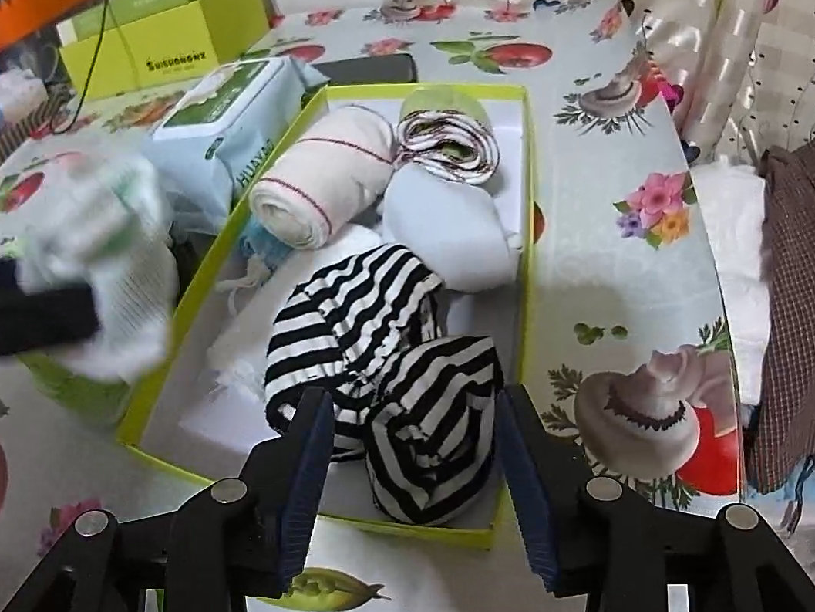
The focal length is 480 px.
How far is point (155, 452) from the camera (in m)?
0.174
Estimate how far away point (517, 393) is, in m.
0.110
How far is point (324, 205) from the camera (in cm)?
20.5
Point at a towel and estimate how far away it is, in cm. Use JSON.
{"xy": [337, 167], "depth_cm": 21.0}
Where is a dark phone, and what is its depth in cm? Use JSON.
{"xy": [380, 70], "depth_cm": 40.1}
